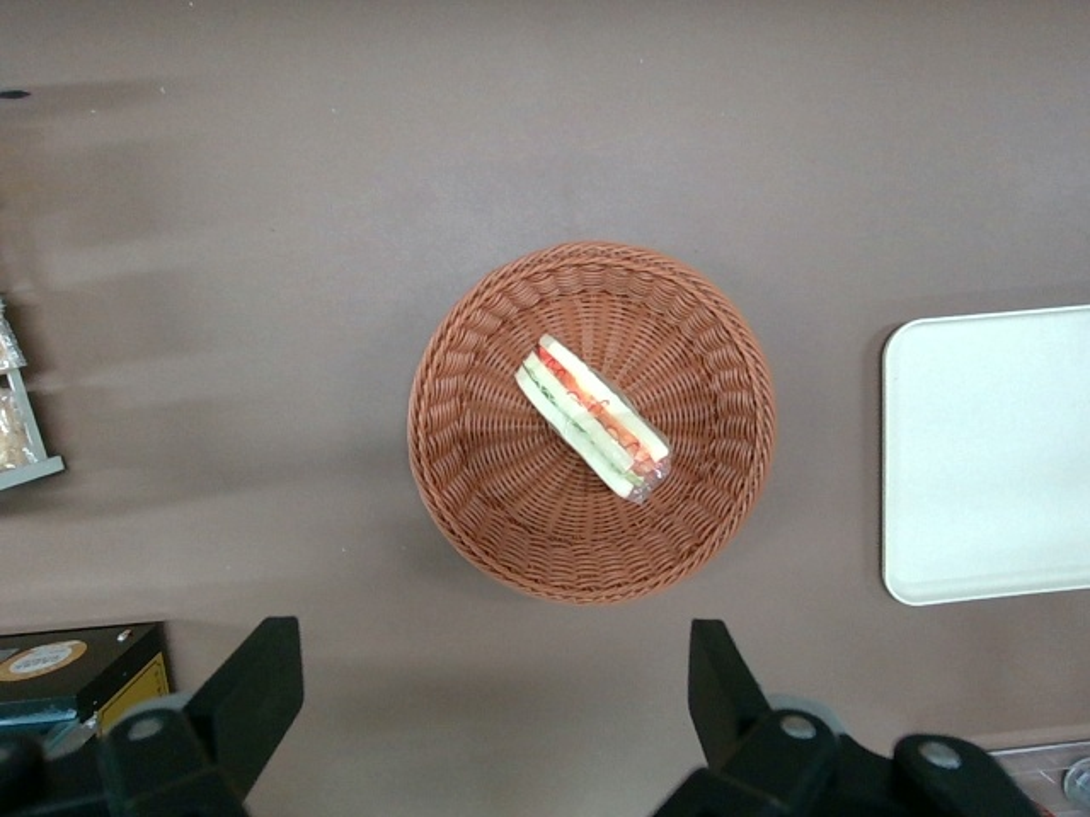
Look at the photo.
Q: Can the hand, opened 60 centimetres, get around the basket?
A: Yes.
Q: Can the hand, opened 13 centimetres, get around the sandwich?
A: Yes.
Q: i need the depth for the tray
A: About 59.9 centimetres.
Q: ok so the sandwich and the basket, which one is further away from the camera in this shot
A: The basket.
